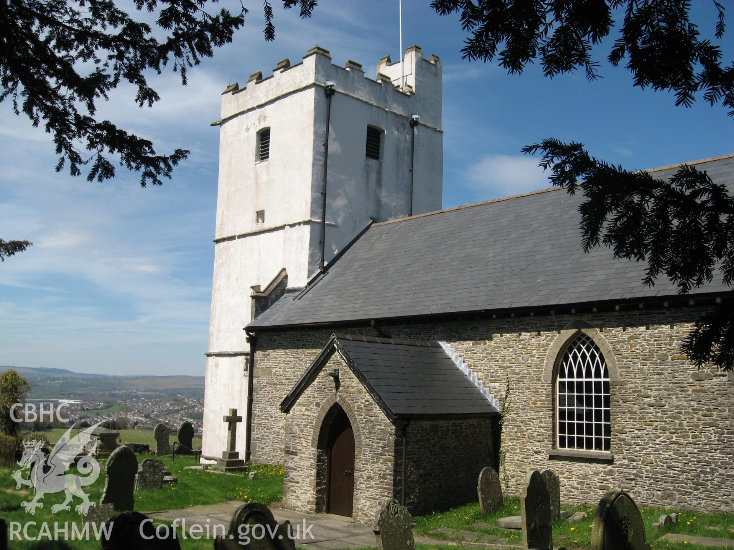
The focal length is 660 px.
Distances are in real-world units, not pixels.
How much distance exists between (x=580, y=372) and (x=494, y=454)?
293 centimetres

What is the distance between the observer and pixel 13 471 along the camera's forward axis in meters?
15.0

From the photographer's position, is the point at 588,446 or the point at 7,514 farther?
the point at 588,446

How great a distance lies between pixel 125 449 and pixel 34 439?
602 centimetres

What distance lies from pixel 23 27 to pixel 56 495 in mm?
9822

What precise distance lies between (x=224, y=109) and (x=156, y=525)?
67.1 feet

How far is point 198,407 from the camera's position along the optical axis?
68.8 m

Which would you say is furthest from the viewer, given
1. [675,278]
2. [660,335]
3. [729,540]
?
[660,335]

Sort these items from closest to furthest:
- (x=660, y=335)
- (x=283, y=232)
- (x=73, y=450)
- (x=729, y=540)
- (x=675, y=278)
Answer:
(x=675, y=278) < (x=729, y=540) < (x=660, y=335) < (x=73, y=450) < (x=283, y=232)

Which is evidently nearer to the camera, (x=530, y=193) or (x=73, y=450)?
(x=73, y=450)

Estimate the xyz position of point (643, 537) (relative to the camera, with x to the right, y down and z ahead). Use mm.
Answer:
(4160, 3953, 9961)

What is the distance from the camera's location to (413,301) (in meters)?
18.7

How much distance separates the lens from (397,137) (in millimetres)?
27375

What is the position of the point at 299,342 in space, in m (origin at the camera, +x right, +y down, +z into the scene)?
(-2.19, 2.17, 21.30)

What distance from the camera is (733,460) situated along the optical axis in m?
12.8

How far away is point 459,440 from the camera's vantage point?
49.8 feet

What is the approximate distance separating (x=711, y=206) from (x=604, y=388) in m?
11.4

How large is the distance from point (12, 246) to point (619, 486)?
42.0 feet

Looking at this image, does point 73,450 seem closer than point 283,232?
Yes

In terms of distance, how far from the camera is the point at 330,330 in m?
20.3

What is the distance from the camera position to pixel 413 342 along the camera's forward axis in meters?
17.0

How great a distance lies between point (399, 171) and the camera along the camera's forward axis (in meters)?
27.3

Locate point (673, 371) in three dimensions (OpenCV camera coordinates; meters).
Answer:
(6.35, 2.00, 13.73)
